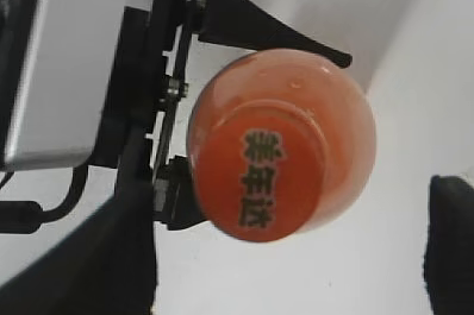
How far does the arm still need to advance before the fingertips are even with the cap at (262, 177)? About 1.9 centimeters, forward only.
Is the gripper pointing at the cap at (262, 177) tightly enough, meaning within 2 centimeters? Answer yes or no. yes
